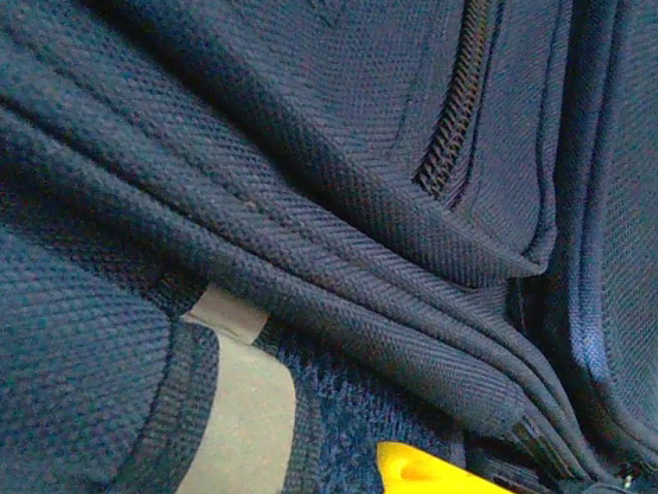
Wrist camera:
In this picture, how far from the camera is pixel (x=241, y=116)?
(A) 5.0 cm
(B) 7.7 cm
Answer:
B
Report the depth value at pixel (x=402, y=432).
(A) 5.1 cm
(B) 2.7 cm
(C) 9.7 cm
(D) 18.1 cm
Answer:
C
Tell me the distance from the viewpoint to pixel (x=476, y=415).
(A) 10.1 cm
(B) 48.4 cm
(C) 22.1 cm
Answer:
A
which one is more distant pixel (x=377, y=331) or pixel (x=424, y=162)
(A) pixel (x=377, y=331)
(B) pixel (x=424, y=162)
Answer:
B
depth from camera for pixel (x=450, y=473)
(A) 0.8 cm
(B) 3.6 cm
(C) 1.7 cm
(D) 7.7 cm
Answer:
D
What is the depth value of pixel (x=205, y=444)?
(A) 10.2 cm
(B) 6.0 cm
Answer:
B
